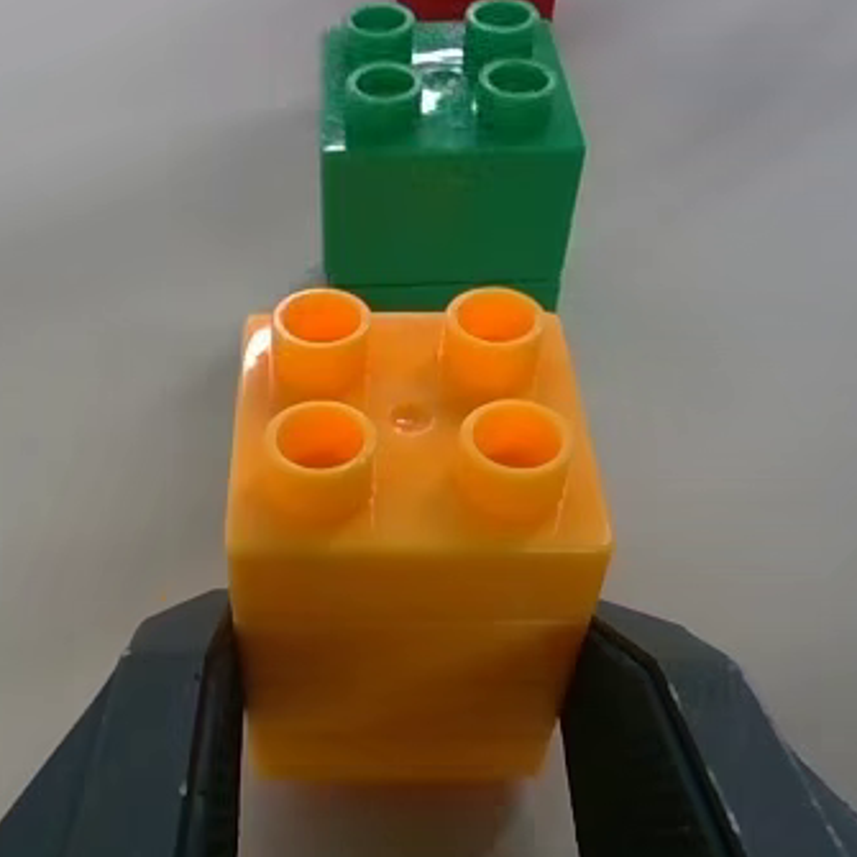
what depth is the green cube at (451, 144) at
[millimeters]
123 mm
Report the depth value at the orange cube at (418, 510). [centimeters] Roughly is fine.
8 cm
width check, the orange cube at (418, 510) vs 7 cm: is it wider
No
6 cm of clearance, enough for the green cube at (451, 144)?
Yes
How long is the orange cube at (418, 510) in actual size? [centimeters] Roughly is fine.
5 cm
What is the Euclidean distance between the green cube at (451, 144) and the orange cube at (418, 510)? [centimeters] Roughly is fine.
6 cm
